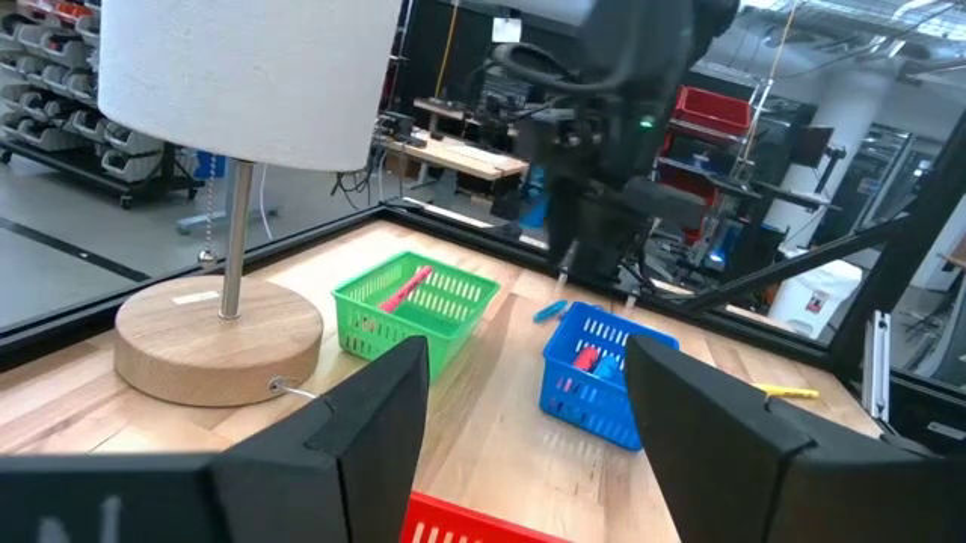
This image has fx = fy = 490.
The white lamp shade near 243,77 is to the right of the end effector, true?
nope
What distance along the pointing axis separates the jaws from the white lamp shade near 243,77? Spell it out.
eighteen centimetres
